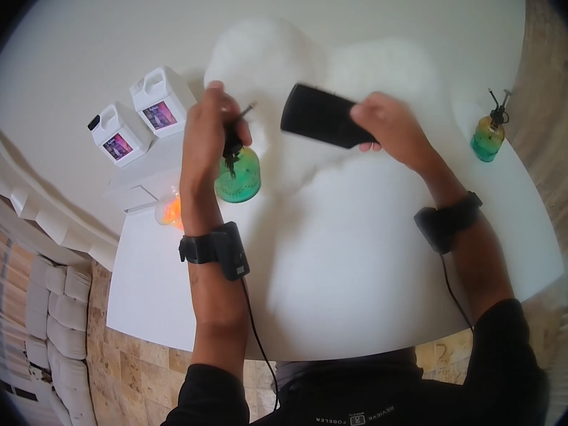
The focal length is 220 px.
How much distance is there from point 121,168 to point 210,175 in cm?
46.2

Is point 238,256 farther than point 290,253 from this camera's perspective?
No

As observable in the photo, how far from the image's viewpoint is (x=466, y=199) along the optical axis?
0.22 meters

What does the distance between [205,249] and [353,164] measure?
13.02 inches

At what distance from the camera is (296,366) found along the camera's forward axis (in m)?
0.44

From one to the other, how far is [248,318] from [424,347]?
98.8cm

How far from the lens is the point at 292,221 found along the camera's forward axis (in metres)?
0.40

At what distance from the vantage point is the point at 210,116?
209 millimetres

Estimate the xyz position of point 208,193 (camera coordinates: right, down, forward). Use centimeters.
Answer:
(-9.1, -2.4, 25.1)

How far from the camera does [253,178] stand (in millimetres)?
314

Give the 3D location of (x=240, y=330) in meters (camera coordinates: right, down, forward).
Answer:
(-0.062, 0.162, 0.268)

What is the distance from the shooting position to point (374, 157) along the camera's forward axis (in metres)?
0.42

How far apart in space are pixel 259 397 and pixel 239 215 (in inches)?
38.97

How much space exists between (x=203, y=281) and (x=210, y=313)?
4.9cm

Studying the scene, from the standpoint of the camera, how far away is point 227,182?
0.31 meters

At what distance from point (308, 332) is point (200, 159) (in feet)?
0.95

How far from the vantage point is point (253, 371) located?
87.1 cm

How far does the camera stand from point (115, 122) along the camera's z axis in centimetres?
37.7

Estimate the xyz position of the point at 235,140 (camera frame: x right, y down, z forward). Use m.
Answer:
(-0.065, -0.097, 0.277)
